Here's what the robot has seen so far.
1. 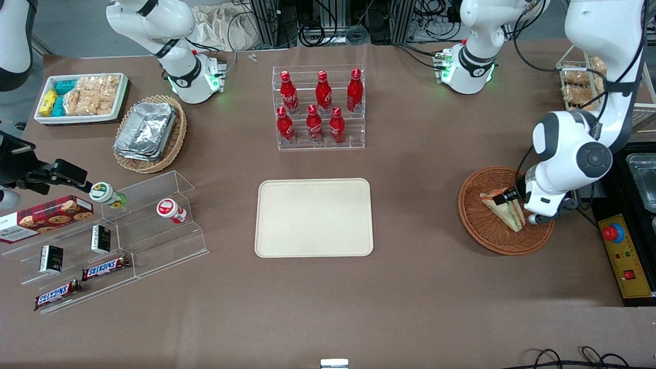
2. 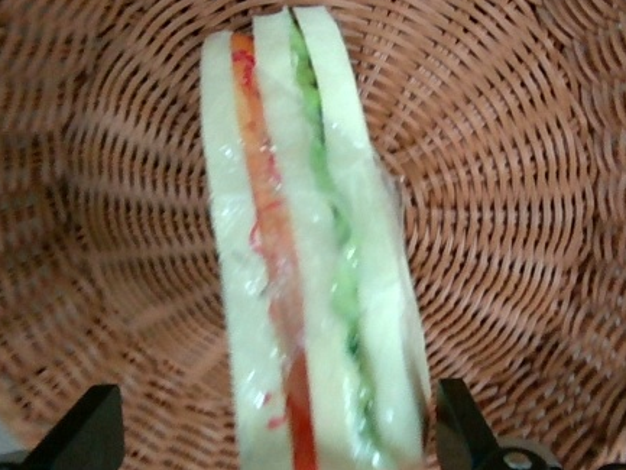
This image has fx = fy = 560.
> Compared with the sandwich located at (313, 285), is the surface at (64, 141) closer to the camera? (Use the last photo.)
no
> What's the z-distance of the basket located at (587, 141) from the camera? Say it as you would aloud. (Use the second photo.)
twenty-one centimetres
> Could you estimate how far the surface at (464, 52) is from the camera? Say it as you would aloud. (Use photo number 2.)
twenty centimetres
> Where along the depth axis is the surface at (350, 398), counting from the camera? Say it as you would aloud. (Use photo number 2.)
fourteen centimetres
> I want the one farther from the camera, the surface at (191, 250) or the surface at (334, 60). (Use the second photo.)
the surface at (191, 250)
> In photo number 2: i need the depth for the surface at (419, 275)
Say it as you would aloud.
twenty-three centimetres
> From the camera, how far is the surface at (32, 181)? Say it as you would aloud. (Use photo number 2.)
twenty-three centimetres
